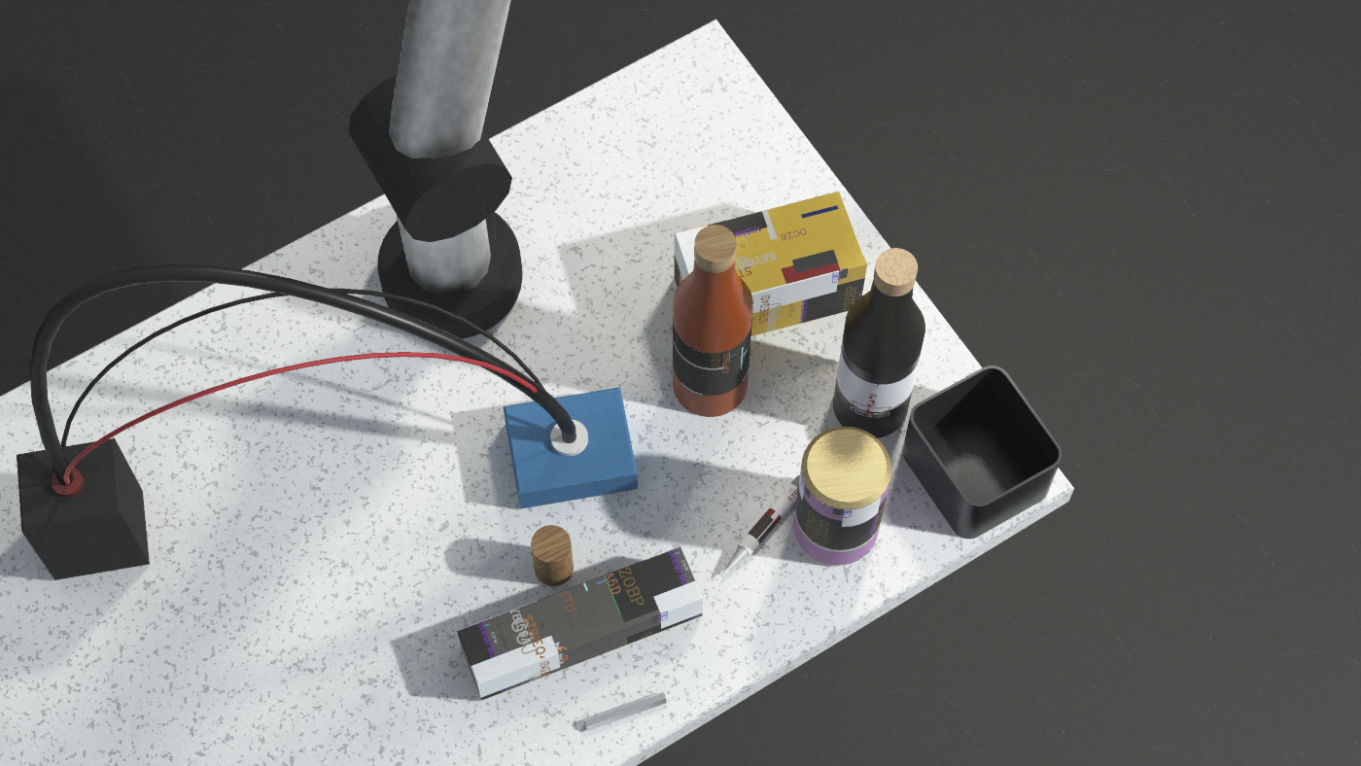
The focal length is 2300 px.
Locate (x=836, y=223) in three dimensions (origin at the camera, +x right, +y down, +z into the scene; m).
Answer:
(0.123, -0.127, 1.818)

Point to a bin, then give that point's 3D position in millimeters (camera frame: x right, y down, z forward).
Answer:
(981, 451), at (237, 54, 1813)

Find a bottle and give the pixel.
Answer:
(881, 349)

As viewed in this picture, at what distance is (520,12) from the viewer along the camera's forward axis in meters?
2.834

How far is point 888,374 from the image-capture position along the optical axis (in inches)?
67.53

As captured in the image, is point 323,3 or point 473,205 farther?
point 323,3

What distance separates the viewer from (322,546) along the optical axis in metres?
1.779

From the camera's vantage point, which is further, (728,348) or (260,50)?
(260,50)

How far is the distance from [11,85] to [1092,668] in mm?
1455

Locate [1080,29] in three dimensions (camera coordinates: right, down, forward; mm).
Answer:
(492, -435, 2827)

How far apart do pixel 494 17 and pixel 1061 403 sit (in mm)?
1236

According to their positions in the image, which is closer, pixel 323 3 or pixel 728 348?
pixel 728 348

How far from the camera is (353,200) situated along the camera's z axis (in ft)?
8.917

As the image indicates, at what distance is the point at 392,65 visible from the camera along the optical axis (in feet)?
9.186

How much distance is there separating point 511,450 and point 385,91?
296mm

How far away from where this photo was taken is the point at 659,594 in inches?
67.75

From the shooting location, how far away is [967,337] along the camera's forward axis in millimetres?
2644

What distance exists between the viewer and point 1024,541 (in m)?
2.536

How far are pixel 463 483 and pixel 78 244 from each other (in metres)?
1.065
